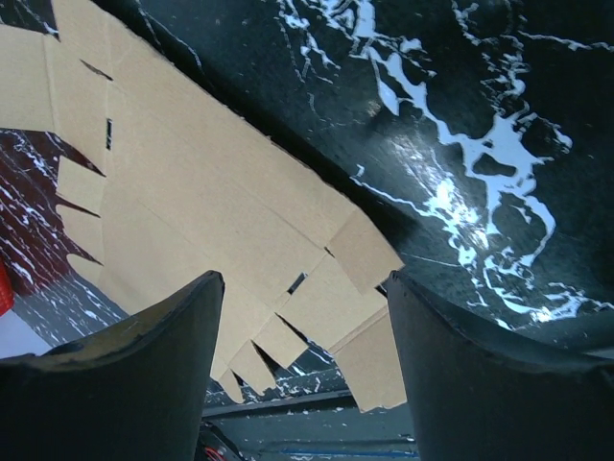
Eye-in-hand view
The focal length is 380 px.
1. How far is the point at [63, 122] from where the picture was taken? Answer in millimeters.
296 millimeters
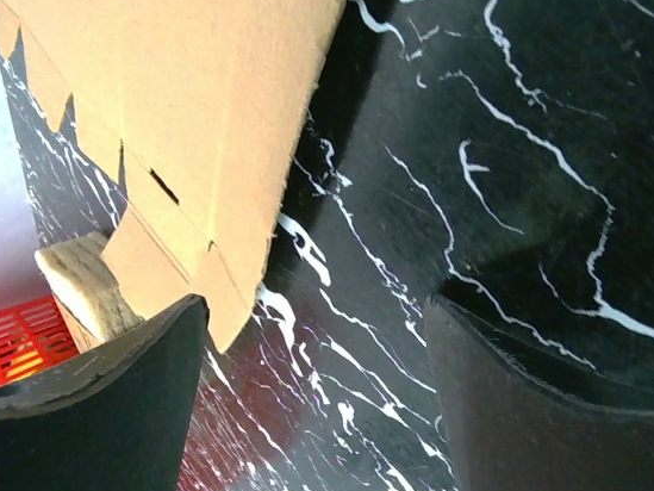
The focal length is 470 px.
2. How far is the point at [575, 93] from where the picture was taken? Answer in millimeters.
97 millimeters
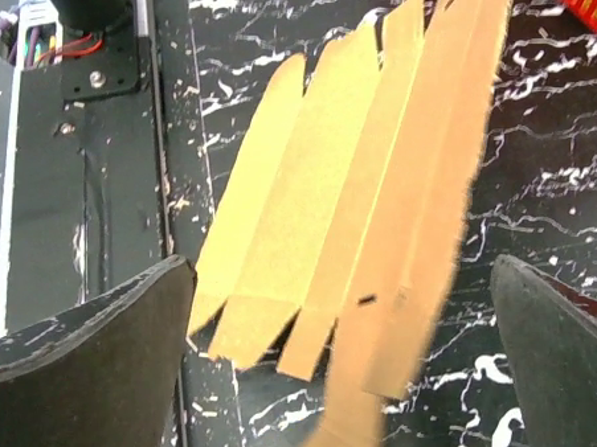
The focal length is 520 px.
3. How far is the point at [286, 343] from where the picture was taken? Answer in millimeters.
379 millimeters
